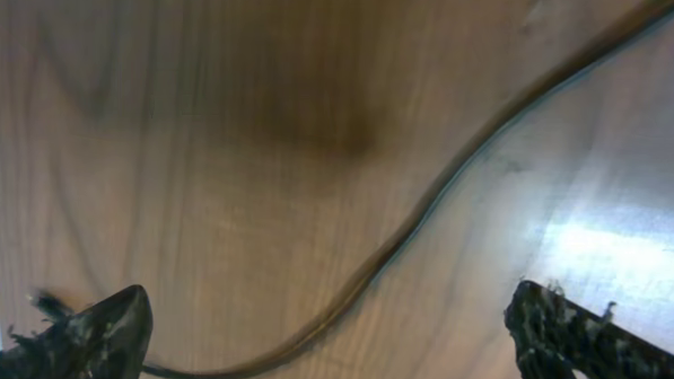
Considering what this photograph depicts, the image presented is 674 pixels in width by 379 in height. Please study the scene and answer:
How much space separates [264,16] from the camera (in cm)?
16.8

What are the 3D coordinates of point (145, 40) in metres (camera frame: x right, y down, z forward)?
(-0.099, -0.077, 0.185)

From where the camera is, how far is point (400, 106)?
16.6 cm

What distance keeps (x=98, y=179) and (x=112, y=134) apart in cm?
3.2

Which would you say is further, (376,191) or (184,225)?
(184,225)

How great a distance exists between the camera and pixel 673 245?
0.16 m

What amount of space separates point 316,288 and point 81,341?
140 millimetres

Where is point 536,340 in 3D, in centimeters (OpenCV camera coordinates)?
(4.5, 3.4, 8.3)

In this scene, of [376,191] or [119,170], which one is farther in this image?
[119,170]

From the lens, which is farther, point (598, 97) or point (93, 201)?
point (93, 201)

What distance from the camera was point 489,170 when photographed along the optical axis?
0.542 feet

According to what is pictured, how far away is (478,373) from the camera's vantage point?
0.19 meters

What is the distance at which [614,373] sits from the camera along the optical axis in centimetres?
6.5

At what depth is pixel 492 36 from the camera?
151mm

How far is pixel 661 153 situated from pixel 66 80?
29.2 centimetres

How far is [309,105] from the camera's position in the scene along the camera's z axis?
0.573ft

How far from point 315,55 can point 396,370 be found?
171mm

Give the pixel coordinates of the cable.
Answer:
[418, 217]
